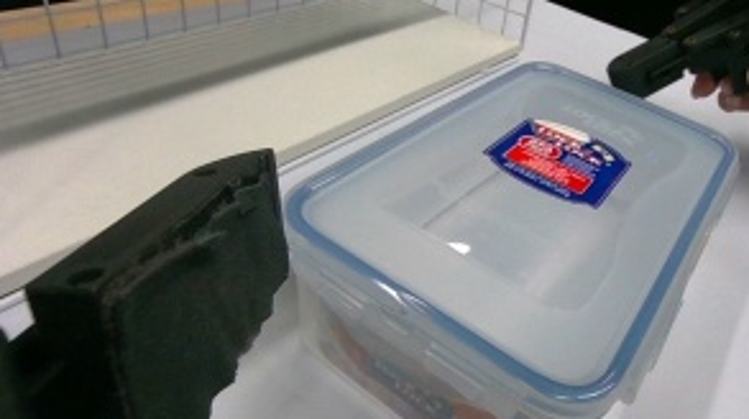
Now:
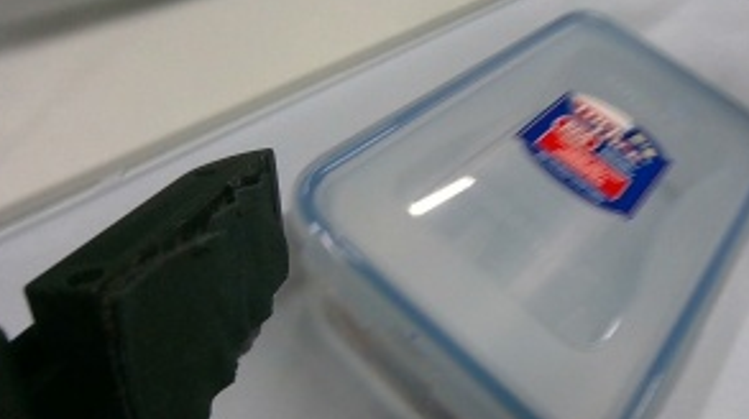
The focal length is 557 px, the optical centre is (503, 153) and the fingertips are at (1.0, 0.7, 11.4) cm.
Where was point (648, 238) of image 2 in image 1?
[617, 222]
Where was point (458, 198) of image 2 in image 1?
[437, 201]
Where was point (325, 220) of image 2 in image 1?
[314, 227]
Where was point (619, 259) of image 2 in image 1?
[593, 238]
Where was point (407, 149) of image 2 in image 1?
[387, 169]
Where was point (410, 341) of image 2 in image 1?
[400, 316]
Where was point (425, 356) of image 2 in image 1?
[417, 328]
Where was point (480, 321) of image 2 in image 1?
[465, 293]
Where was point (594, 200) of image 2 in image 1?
[562, 195]
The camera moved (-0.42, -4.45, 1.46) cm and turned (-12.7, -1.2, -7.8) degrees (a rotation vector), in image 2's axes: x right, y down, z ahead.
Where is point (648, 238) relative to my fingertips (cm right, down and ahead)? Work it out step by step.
In image 1: (617, 222)
Lens distortion: small
Corrected for the turn = (617, 222) rotated by (12.7, 1.2, 7.8) degrees = (627, 114)
Shift in y = 114 - 238 = -124 px
Pixels from centre = 114 - 153 = -39 px
Depth = (focal length * move down - pixels from centre * move ahead) / shift = (557 * (-4.45) - (-39) * 1.46) / (-124) = (-2478.65 - (-56.94)) / (-124) = -2421.71 / (-124) = 19.5 cm
Right of the camera = (x - centre x) * depth / focal length = (648 - 503) * 19.5 / 557 = 5.1 cm
Down from the camera = (y - centre y) * depth / focal length = (238 - 153) * 19.5 / 557 = 3.0 cm
Offset = (right, down, depth) - fingertips = (5.1, 3.0, 19.5) - (1.0, 0.7, 11.4) = (4.1, 2.3, 8.1) cm
If I closed now, would that point be between the fingertips? no
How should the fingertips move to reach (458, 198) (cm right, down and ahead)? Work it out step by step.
In image 1: (437, 201)
Lens distortion: small
Corrected for the turn = (437, 201) rotated by (12.7, 1.2, 7.8) degrees = (451, 69)
Shift in y = 69 - 198 = -129 px
Pixels from centre = 69 - 153 = -84 px
Depth = (focal length * move down - pixels from centre * move ahead) / shift = (557 * (-4.45) - (-84) * 1.46) / (-129) = (-2478.65 - (-122.64)) / (-129) = -2356.01 / (-129) = 18.3 cm
Right of the camera = (x - centre x) * depth / focal length = (458 - 503) * 18.3 / 557 = -1.5 cm
Down from the camera = (y - centre y) * depth / focal length = (198 - 153) * 18.3 / 557 = 1.5 cm
Offset = (right, down, depth) - fingertips = (-1.5, 1.5, 18.3) - (1.0, 0.7, 11.4) = (-2.5, 0.8, 6.9) cm
If I closed now, would that point be between the fingertips? no
